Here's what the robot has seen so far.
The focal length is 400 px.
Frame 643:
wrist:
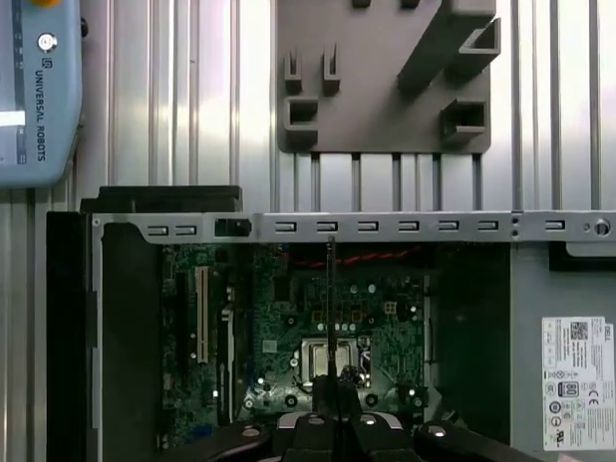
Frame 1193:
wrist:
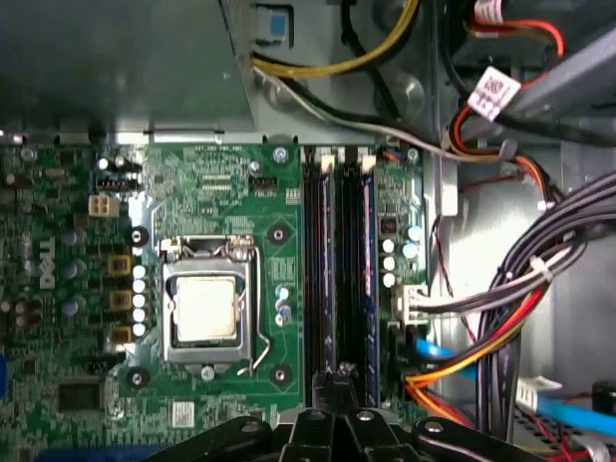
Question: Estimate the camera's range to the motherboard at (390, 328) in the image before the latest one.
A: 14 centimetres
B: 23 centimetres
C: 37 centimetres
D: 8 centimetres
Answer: C: 37 centimetres

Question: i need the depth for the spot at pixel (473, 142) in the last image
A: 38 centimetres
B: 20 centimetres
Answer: B: 20 centimetres

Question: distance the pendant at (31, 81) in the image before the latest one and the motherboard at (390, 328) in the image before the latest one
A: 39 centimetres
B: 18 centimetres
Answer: A: 39 centimetres

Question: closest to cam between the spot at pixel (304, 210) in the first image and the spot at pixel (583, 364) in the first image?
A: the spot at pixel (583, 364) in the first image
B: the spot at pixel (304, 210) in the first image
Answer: A: the spot at pixel (583, 364) in the first image

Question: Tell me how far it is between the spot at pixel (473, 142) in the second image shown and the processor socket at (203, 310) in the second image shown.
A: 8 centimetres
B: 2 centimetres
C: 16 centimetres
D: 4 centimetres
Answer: C: 16 centimetres

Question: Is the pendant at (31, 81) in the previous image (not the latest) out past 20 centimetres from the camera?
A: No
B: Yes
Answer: B: Yes

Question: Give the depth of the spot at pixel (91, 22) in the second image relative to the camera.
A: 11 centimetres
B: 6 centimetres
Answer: A: 11 centimetres

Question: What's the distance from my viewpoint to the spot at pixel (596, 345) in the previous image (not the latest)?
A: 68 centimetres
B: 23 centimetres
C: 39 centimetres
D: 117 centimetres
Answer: B: 23 centimetres

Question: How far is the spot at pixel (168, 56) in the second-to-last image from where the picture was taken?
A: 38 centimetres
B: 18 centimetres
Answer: A: 38 centimetres

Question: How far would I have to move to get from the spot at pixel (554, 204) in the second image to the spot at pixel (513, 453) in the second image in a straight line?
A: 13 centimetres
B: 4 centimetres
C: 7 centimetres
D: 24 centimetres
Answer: A: 13 centimetres

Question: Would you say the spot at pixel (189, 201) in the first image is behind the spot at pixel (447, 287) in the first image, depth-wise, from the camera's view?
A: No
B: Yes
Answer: A: No

